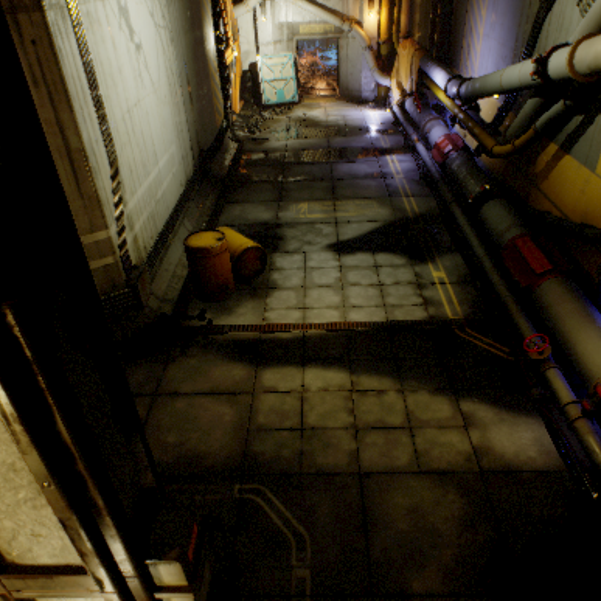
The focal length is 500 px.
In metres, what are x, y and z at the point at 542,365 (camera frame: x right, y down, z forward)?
(3.60, 0.98, 7.32)

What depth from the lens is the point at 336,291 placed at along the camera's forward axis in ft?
32.1

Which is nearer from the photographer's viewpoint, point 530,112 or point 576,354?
point 576,354

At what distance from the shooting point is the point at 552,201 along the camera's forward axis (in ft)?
34.8

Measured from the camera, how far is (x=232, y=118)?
19.4 meters

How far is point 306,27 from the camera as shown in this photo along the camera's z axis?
72.5 feet

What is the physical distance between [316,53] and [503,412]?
3308 cm

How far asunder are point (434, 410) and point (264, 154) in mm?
12548

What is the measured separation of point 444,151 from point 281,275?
7.18m

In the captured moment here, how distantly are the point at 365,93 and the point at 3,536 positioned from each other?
941 inches

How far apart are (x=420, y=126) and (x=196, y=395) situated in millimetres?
13959

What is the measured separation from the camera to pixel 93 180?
23.9 ft

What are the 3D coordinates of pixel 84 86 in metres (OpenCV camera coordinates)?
(-3.00, -2.96, 7.11)

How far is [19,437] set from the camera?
1.59 meters

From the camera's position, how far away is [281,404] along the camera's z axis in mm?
7245

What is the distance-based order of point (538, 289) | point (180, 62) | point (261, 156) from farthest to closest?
point (261, 156), point (180, 62), point (538, 289)

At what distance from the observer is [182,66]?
1245 cm

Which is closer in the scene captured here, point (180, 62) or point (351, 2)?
point (180, 62)

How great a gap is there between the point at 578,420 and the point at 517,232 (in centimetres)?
459

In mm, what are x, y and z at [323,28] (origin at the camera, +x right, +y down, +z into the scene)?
(1015, -11681, 22183)

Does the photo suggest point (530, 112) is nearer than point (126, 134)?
No

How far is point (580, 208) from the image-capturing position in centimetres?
949

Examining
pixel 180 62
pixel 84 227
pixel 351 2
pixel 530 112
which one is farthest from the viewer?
pixel 351 2
